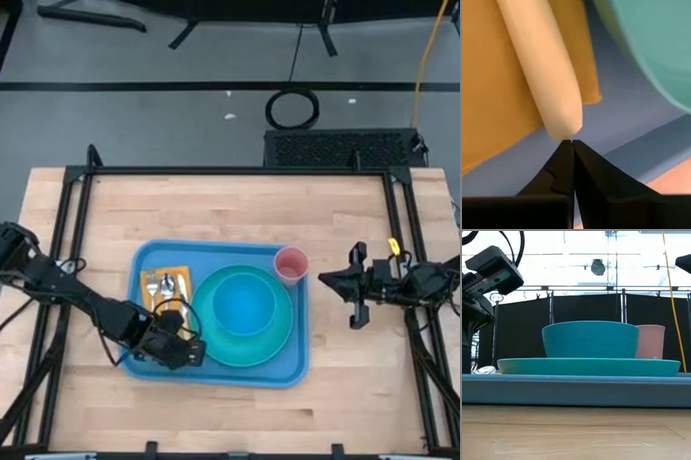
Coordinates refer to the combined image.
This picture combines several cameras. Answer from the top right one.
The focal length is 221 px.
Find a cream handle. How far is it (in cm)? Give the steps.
Location: (537, 52)
Edge pixels: (520, 64), (566, 47)
Span in pixels = √((566 - 520)² + (64 - 47)²) = 49 px
Physical span ≈ 2.1 cm
Distance = focal length · physical span / span in pixels = 221 · 2.1 / 49 = 9.5 cm
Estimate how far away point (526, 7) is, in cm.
8.0
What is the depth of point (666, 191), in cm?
21.8
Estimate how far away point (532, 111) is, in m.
0.11
